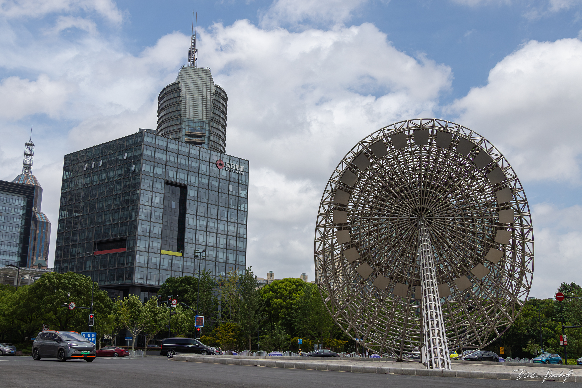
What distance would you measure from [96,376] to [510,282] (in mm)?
26059

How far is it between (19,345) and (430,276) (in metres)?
65.7

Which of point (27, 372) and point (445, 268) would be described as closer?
point (27, 372)

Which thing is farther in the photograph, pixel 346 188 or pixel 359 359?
pixel 359 359

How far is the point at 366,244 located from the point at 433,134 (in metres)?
8.60

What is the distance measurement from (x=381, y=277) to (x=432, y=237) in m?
4.39

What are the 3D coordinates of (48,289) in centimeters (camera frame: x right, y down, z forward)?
(-3391, 1332, 6750)

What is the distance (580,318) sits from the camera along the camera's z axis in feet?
232

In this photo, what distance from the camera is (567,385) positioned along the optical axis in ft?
60.0

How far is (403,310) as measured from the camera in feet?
112

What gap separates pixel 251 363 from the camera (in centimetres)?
2988

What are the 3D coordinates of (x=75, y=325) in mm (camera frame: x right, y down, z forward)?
(-30014, 18297, 67188)

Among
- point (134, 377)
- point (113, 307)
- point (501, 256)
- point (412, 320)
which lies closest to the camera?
point (134, 377)

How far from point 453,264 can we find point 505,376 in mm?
10423

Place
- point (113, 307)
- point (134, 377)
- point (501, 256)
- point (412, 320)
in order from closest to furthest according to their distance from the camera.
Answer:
point (134, 377)
point (501, 256)
point (412, 320)
point (113, 307)

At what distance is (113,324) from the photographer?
72500 millimetres

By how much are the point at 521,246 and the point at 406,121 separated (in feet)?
36.2

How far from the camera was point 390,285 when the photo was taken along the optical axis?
32219mm

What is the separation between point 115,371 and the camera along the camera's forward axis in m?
19.2

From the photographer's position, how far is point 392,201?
32688mm

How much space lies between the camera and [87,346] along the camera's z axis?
27.0m

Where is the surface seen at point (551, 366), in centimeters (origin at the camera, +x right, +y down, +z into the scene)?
(2031, 1345, 3759)

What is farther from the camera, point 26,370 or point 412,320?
point 412,320
